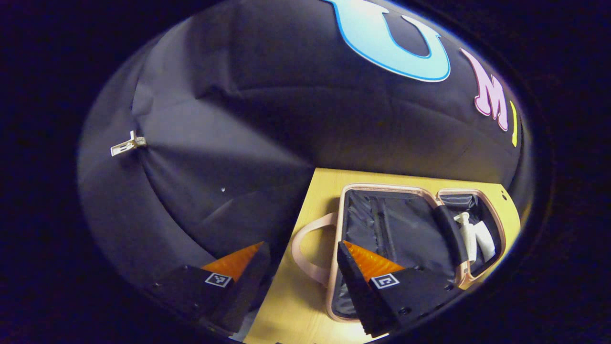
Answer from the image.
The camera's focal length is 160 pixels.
Find the distance between the suitcase at (382, 187) and the camera. Measure in centimetres. Tell me briefly. Looks like 32.7 centimetres.
Of the point at (432, 131) and the point at (422, 248), which has the smaller depth? Tell me briefly. The point at (422, 248), I think.
Depth of the pink handle at (297, 247) from the viewer? Measure in centimetres. Tell me briefly. The pink handle at (297, 247) sits about 24.0 centimetres away.
Please report the distance between the lens and the point at (247, 76). Measure in centimetres. Tell me briefly. The point at (247, 76) sits about 26.3 centimetres away.
I want to know how far the point at (422, 98) is from the camera. Measure in centimetres. Tell me briefly. Roughly 22.4 centimetres.
What's the camera depth reading for the point at (333, 97)? Measure in centimetres. Tell me briefly. 29.0 centimetres, roughly.
Tell me how far into the scene the point at (376, 69) sits, measured from the camera. Measure in centimetres. Tell me briefly. Around 21.0 centimetres.
How far are the suitcase at (382, 187) and the point at (333, 97) from each other? Measure in centimetres. Tell me briefly. I'd say 25.7 centimetres.
